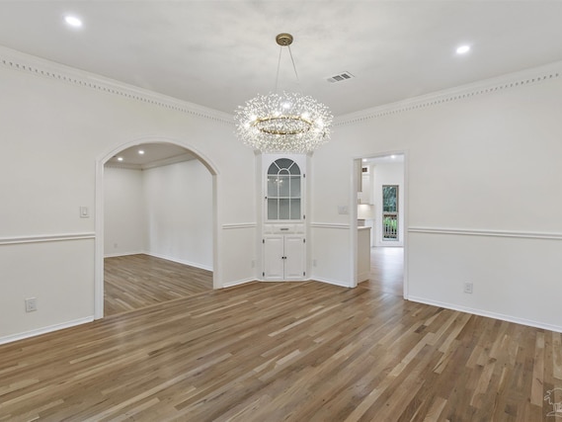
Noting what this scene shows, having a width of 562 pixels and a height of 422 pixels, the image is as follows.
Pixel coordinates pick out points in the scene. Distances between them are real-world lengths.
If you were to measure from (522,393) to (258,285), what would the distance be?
3.71m

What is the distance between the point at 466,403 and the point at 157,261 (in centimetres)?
703

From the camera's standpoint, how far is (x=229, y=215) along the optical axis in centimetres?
512

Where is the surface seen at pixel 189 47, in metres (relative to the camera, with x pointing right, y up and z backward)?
(-0.91, 1.61, -2.94)

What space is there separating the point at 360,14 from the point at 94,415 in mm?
3534

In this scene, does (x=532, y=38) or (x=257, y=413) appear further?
(x=532, y=38)

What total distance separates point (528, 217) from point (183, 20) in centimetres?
420

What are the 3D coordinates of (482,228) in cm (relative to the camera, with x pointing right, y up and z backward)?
(257, -23, -376)

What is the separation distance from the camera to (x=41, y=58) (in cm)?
319

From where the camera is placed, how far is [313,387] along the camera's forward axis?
2.27 meters

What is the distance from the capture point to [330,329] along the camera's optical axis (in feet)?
10.9

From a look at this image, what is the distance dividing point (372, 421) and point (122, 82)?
4360mm

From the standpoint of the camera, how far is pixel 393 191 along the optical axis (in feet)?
34.6

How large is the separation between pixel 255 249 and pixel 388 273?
111 inches

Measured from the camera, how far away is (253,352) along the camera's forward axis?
2.82 meters

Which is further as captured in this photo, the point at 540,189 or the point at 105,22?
the point at 540,189

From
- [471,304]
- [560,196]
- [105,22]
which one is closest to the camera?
[105,22]

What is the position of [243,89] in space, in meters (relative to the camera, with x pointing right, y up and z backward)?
(-0.50, 1.62, -3.97)

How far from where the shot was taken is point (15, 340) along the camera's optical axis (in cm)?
306

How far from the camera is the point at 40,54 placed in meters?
3.11

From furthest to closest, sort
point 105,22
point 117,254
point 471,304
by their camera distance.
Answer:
1. point 117,254
2. point 471,304
3. point 105,22

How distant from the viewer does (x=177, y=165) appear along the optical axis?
7488mm
